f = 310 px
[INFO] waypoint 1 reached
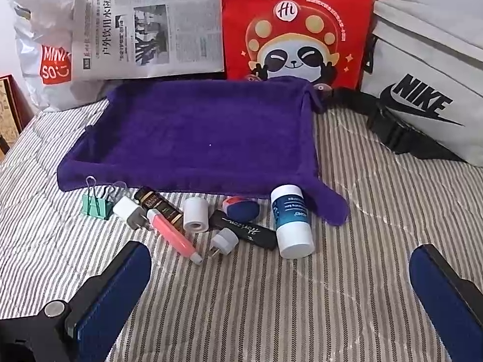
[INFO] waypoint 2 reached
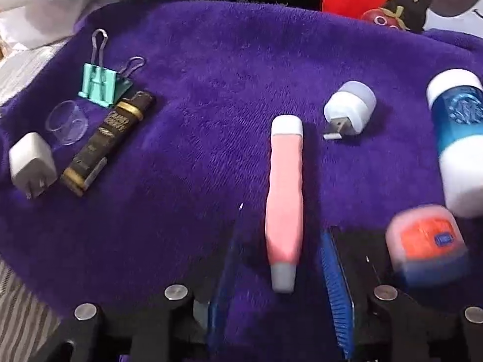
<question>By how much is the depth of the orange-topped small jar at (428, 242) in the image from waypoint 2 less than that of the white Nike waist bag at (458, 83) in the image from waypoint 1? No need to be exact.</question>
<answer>25 cm</answer>
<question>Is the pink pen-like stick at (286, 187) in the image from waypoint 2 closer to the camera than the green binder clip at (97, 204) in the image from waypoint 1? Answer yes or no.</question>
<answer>yes</answer>
